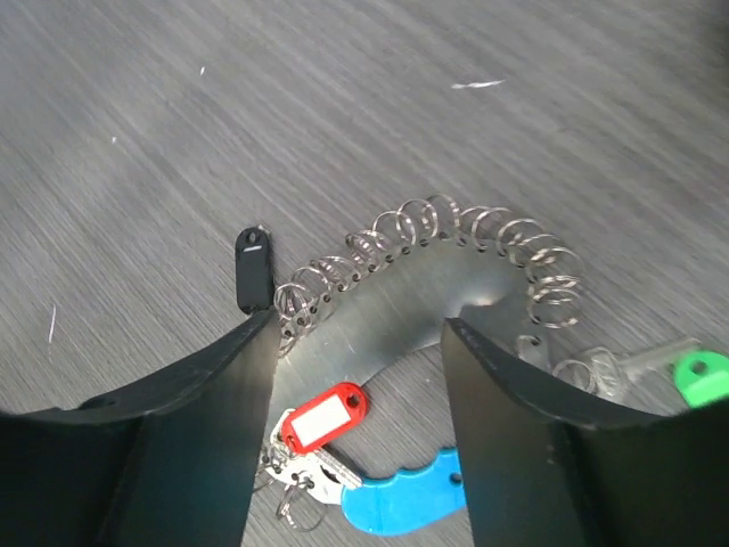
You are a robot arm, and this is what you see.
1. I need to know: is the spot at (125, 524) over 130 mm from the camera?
No.
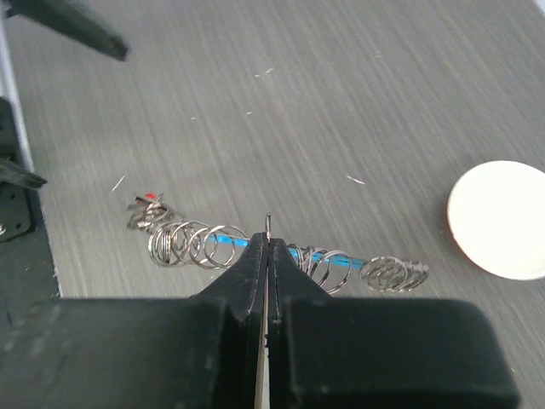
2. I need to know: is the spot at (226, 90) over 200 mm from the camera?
Yes.
